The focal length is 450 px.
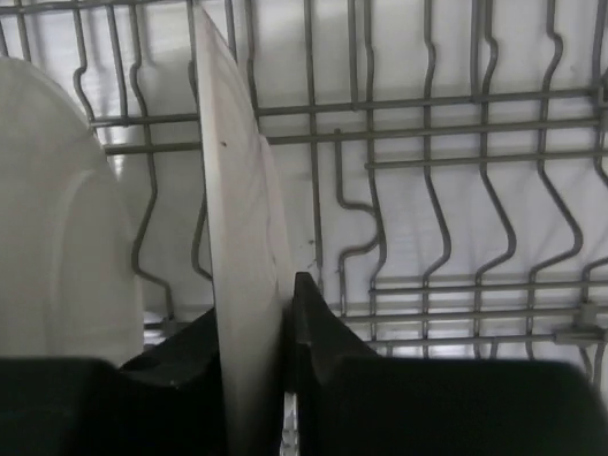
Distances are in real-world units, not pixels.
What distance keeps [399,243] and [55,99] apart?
17.3cm

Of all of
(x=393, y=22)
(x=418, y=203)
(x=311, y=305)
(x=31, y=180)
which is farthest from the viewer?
(x=418, y=203)

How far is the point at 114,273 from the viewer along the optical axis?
18.4 centimetres

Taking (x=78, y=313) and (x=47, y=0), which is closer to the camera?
(x=78, y=313)

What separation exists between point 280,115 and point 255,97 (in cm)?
1.6

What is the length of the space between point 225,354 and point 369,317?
0.611 feet

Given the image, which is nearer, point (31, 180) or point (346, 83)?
point (31, 180)

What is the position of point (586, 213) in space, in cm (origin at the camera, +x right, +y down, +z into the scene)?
(14.7, -0.7, 23.6)

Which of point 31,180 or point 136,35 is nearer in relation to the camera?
point 31,180

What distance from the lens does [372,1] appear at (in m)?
0.214

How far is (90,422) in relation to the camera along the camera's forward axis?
31 mm

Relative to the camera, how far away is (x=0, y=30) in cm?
22.6

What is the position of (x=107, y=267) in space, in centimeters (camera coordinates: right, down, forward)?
(-7.9, 1.6, 17.9)

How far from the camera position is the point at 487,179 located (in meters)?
0.234

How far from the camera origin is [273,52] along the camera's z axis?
0.731 ft

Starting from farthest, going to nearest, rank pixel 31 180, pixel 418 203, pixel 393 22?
pixel 418 203
pixel 393 22
pixel 31 180

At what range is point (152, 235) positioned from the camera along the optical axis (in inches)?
9.83

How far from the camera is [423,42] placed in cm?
21.8

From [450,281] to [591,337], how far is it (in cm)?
8.5

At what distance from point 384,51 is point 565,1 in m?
0.086

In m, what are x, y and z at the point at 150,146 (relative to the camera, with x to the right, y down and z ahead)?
(-0.081, -0.043, 0.235)

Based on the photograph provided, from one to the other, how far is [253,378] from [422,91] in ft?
0.592

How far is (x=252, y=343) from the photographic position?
9.8cm
